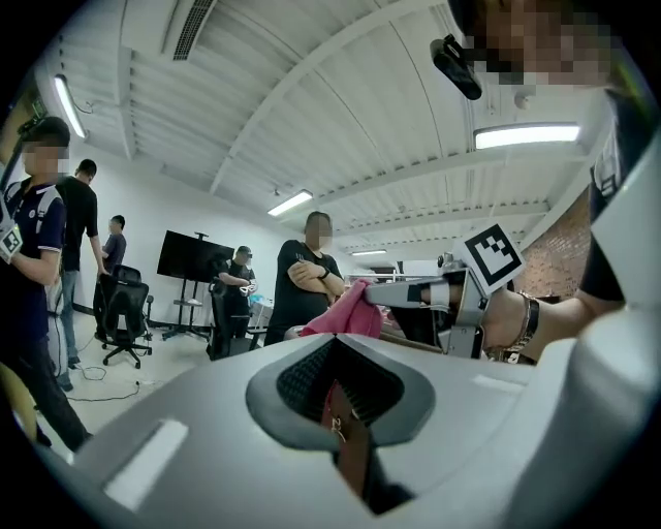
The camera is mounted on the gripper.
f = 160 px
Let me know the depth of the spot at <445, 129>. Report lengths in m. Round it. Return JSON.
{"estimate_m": 1.39}

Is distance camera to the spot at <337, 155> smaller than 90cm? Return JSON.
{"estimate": false}

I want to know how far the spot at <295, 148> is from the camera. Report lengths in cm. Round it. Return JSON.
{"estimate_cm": 209}

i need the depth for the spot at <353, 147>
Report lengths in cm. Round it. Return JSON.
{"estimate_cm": 199}

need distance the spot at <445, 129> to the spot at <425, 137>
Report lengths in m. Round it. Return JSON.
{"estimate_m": 0.30}

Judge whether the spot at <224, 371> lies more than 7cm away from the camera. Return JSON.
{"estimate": false}

